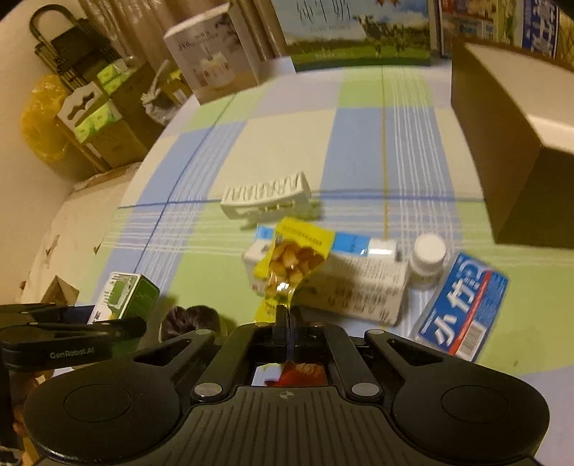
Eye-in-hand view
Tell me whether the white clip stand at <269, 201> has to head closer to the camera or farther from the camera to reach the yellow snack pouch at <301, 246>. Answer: Closer.
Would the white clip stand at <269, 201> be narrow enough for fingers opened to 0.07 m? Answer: Yes.
